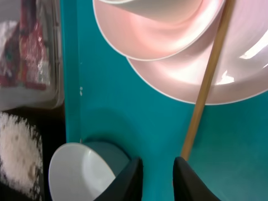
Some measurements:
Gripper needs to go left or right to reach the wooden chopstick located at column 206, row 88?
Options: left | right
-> right
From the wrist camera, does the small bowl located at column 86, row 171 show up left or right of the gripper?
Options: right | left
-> left
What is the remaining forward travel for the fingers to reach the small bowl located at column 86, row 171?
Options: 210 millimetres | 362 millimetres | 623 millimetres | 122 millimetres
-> 122 millimetres
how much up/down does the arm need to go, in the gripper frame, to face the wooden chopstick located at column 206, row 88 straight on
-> 14 millimetres up
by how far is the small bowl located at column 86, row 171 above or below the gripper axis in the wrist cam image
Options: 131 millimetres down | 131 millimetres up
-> 131 millimetres down
